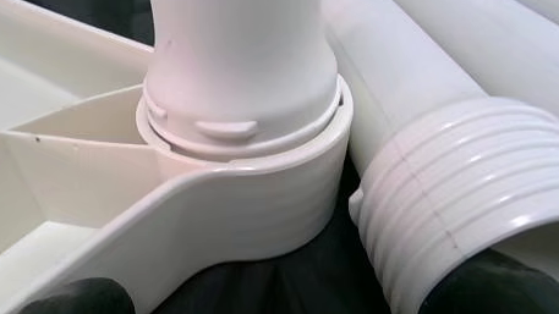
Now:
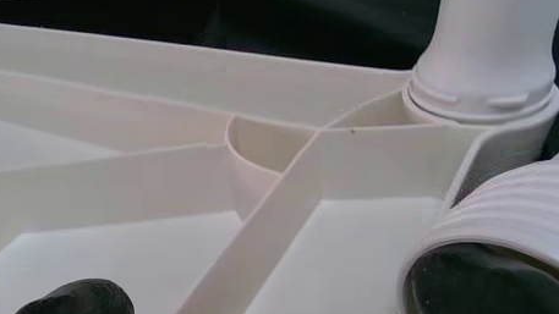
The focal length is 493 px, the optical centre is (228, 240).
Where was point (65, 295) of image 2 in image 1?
on the gripper
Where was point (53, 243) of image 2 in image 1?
out of view
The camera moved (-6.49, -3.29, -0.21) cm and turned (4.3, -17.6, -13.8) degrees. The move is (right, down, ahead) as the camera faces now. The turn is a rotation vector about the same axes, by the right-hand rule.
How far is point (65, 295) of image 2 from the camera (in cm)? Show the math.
Same point in image 1: it moves with the camera, so can't triangulate
Estimated depth ≈ 8.6 cm
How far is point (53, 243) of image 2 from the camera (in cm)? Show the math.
Same point in image 1: out of view, so can't triangulate
Estimated depth ≈ 19.9 cm
